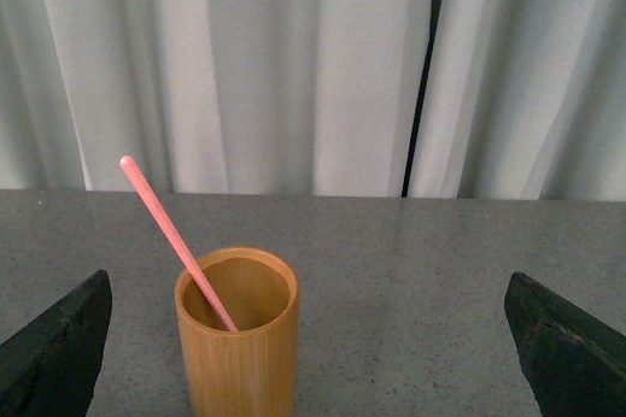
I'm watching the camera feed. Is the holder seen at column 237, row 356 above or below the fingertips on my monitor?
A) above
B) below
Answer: B)
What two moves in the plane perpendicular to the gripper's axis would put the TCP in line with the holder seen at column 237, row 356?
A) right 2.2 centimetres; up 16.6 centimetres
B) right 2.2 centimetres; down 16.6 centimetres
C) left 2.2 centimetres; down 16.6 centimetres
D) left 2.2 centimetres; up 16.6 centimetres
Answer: C)
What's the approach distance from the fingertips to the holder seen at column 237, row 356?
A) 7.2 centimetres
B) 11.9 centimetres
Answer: B)
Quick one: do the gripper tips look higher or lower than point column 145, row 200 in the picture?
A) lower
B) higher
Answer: A)
